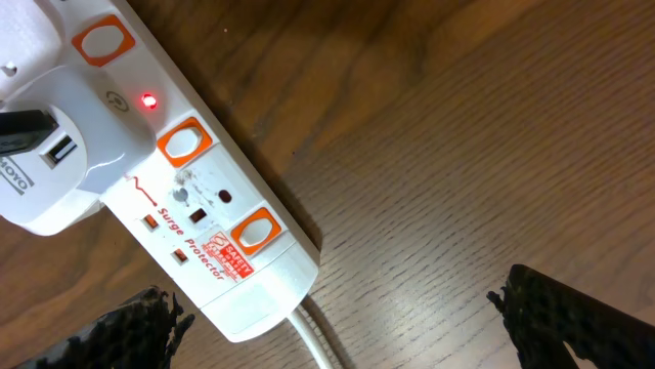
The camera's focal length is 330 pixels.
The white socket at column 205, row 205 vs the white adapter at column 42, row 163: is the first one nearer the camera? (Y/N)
N
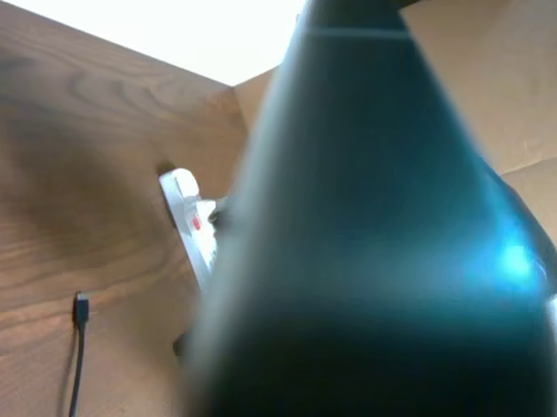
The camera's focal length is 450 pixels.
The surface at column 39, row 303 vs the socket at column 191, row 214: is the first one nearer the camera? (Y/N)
Y
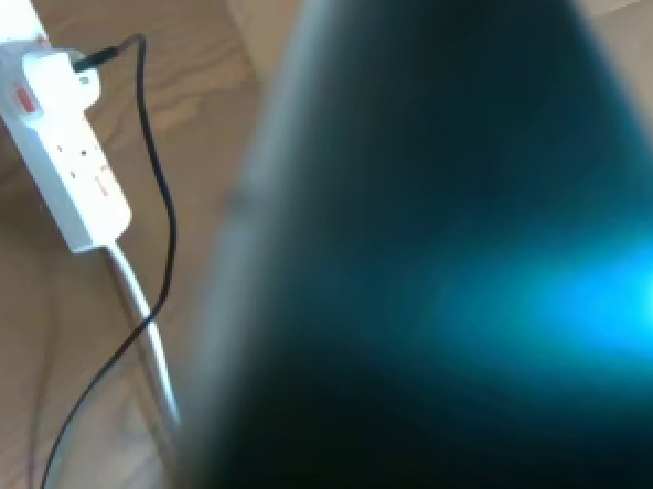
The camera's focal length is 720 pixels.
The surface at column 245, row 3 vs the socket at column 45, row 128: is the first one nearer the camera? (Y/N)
N
